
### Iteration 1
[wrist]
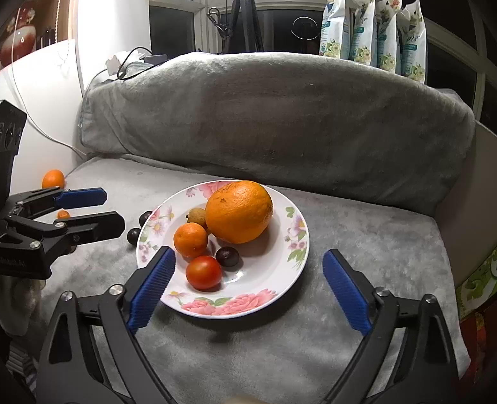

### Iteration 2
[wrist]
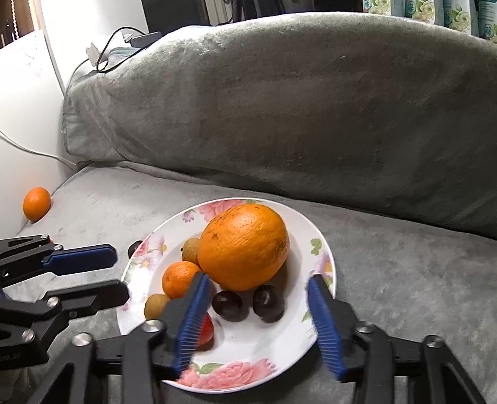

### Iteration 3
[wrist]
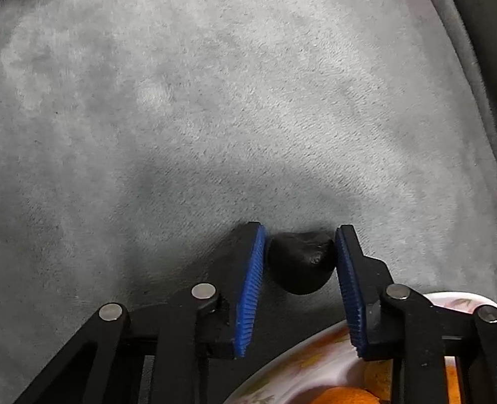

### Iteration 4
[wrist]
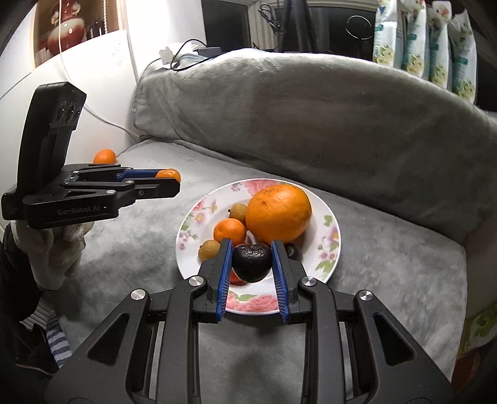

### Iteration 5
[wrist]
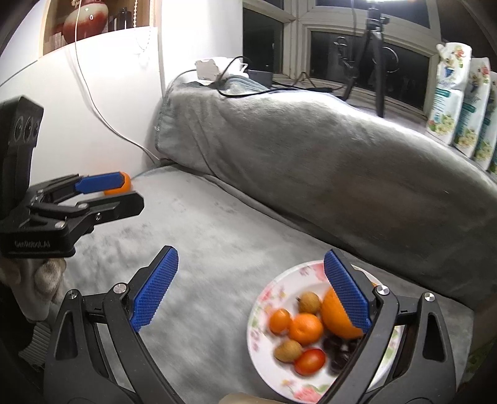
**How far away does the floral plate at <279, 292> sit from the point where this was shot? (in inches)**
7.7 in

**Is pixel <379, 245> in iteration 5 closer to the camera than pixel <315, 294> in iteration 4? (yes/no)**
no

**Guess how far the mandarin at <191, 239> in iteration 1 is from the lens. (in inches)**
7.2 in

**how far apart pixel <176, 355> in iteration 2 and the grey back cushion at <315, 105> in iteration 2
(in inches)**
8.3 in

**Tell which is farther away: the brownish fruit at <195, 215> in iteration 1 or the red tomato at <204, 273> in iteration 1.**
the brownish fruit

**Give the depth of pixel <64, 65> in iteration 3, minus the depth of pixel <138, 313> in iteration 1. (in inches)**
1.3 in

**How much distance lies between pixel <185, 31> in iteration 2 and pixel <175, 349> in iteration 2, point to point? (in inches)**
12.1 in

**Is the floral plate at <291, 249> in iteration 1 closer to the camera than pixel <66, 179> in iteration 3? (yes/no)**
no

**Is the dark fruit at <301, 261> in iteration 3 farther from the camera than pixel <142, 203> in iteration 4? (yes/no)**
no

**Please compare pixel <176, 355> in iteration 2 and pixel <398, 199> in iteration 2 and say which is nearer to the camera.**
pixel <176, 355> in iteration 2

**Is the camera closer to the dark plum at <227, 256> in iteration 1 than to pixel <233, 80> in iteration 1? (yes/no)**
yes

